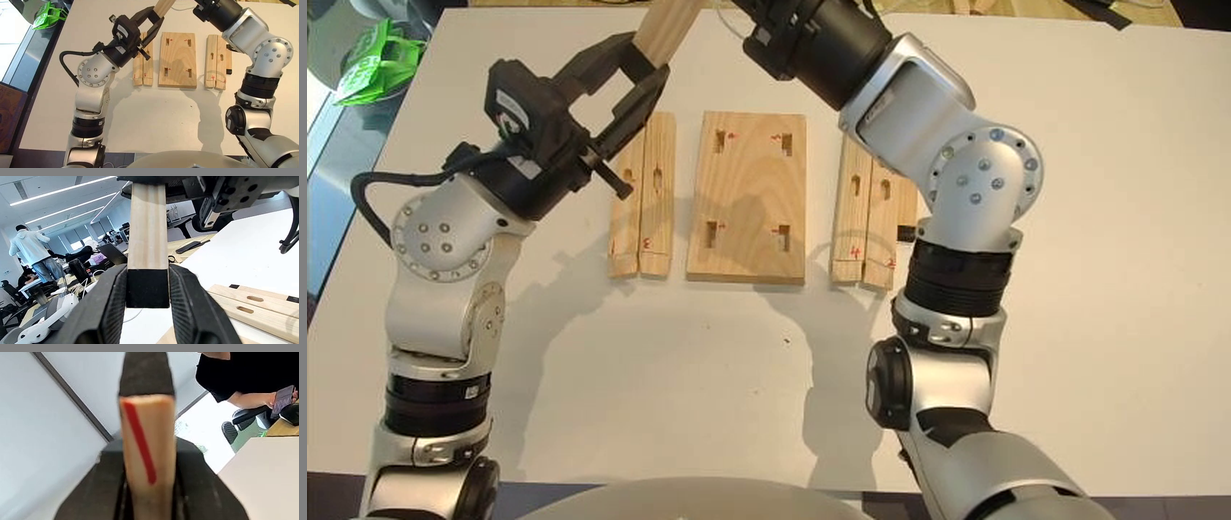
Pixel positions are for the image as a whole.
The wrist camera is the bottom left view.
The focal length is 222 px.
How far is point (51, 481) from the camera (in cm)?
131.8
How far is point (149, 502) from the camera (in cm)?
6.8
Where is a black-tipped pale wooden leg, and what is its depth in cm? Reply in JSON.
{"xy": [145, 436], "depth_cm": 5.6}
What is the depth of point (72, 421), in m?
1.374
